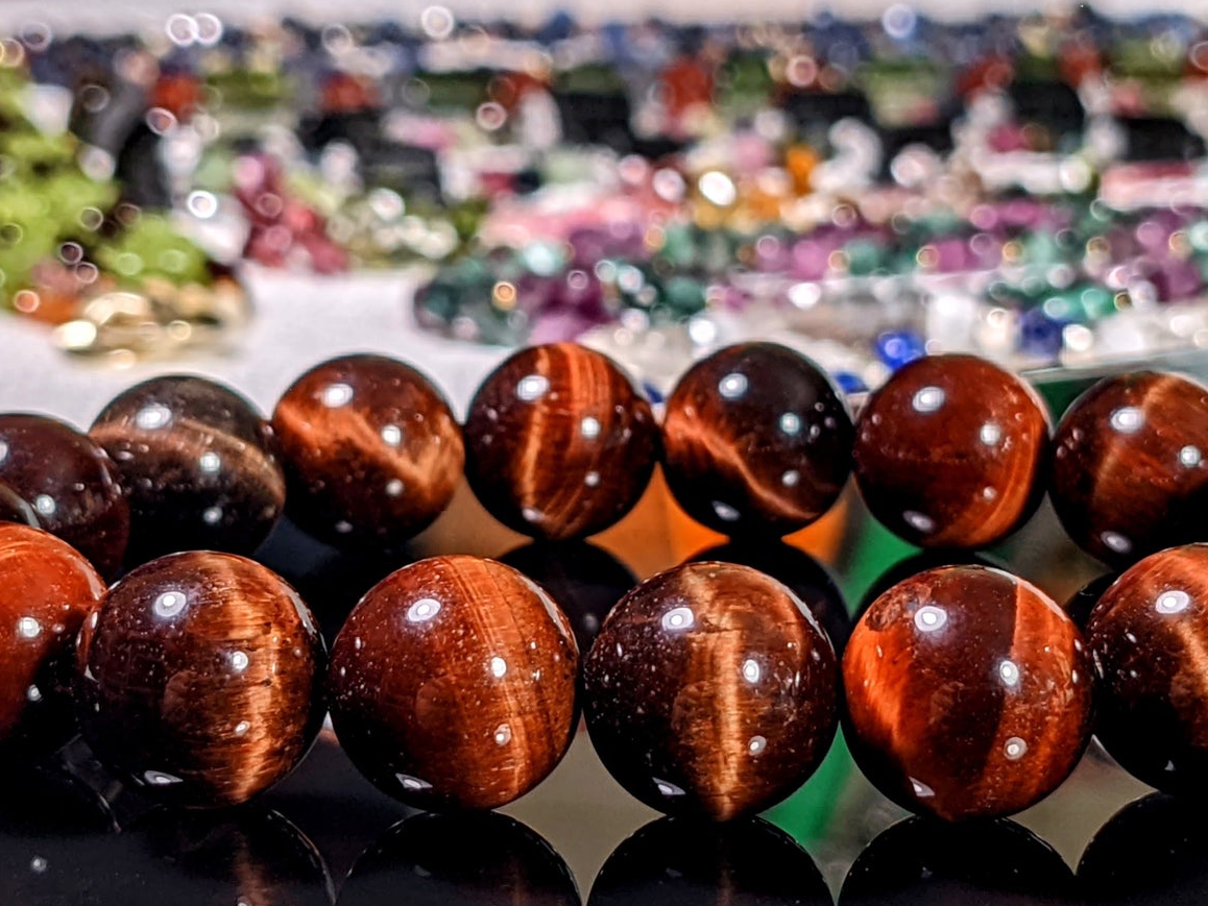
Across, is the polished stone bead at (965, 693) bigger than 1 inch? Write 1 for yes and 0 for no.
0
how wide the glossy red bead at (711, 691) is?
Something like 0.5 inches.
